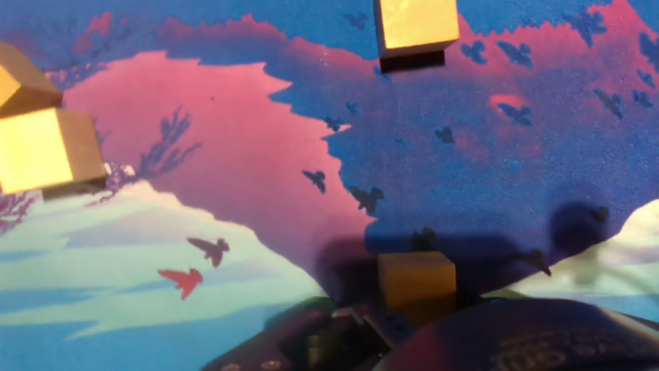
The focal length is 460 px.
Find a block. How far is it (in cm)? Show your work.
Pixel: (51, 158)
Opposite edges: (41, 110), (54, 186)
Apparent span = sqrt((54 - 41)^2 + (186 - 110)^2) = 77 px
Actual span: about 3.1 cm
Distance = focal length * actual span / apparent span = 460 * 3.1 / 77 = 18.5 cm
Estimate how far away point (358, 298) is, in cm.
22.5
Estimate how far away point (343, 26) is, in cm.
21.6
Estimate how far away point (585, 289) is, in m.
0.226
